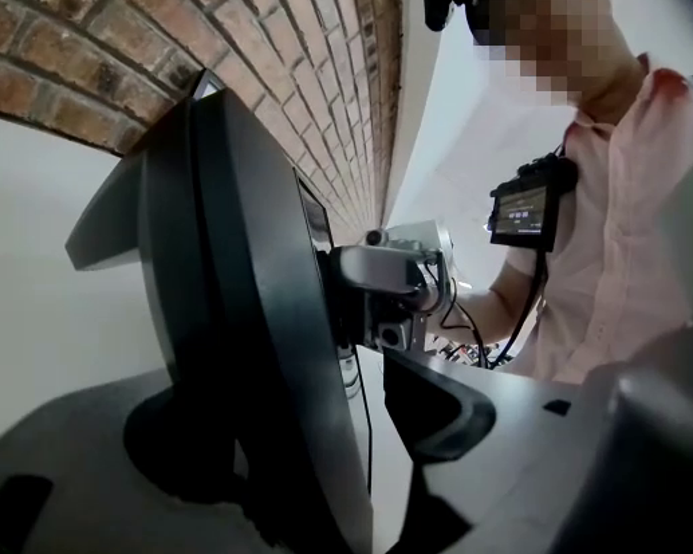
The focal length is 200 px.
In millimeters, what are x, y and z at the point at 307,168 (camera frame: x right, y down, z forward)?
(-118, -351, 589)

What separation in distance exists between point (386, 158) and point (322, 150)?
0.699 metres

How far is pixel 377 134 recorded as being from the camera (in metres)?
0.780

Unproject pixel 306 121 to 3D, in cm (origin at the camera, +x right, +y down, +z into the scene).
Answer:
(-9.0, -39.2, 41.8)

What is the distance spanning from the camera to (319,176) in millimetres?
687

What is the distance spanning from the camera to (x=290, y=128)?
1.304 ft

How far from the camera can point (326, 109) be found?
0.437 m

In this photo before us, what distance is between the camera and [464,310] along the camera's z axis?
24.4 cm

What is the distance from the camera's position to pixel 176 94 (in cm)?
15.5

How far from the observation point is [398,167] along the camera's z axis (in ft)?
3.802

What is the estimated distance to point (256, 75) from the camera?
230 millimetres

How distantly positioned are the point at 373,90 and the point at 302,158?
13.48 inches

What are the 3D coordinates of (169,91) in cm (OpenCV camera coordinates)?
(-23.3, -25.4, 14.4)

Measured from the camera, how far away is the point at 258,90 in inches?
10.08

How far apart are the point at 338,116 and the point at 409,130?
442 millimetres

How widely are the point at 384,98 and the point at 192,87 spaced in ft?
2.258
